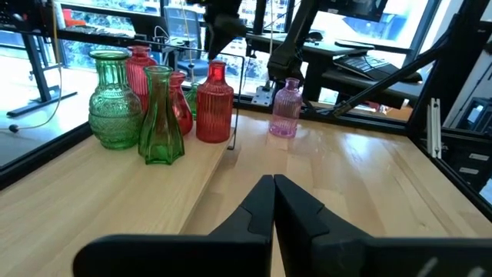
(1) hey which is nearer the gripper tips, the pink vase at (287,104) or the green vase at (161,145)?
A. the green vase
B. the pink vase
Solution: A.
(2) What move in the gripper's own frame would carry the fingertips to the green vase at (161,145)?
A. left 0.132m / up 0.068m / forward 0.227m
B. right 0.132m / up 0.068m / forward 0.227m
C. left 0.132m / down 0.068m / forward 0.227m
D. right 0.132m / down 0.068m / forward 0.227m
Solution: C.
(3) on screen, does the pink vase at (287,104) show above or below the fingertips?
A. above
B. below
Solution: A.
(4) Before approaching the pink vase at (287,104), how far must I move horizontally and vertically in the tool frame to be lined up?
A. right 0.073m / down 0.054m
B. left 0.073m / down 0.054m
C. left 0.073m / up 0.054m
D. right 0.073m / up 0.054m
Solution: A.
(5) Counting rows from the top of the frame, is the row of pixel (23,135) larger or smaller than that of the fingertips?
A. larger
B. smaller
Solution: B.
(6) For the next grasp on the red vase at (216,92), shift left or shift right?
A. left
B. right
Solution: A.
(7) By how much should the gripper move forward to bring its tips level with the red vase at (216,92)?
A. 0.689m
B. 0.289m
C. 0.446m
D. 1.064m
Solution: B.
